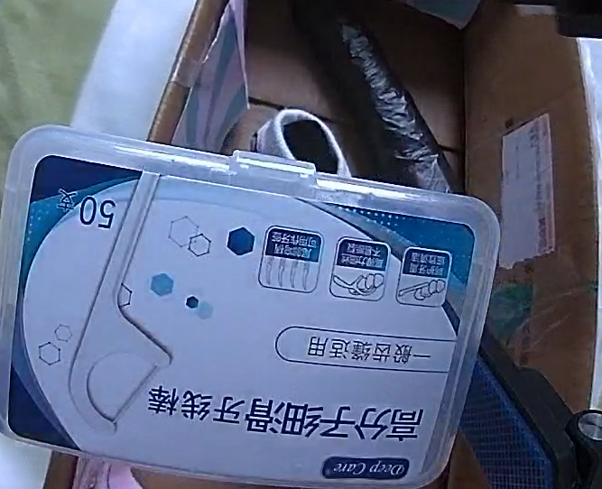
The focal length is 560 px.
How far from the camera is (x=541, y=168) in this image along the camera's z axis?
0.21 metres

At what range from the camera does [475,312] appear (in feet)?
0.32

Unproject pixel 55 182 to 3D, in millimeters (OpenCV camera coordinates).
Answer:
(-39, -10, 82)

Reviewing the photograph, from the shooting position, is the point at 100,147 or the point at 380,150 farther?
the point at 380,150

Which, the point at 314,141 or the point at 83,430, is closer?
the point at 83,430

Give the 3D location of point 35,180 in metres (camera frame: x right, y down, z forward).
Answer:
(-0.042, -0.010, 0.081)

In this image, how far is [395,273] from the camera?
0.09m

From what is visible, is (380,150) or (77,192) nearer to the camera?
(77,192)

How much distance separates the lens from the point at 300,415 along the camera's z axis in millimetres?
93

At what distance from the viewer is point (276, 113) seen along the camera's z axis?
26.1 centimetres

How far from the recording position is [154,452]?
0.09 meters

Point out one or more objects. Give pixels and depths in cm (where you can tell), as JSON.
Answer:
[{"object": "black crinkled roll", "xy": [377, 88], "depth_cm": 25.9}, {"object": "clear rectangular plastic floss-pick case", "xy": [246, 305]}, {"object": "open brown cardboard box", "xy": [522, 188]}]

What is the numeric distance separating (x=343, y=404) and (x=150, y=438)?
0.111 ft

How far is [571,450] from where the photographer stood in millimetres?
77

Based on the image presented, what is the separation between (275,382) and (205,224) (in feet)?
0.10

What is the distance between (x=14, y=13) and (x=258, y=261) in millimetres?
229

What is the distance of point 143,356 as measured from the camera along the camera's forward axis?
87 mm

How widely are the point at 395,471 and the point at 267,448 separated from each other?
0.03m
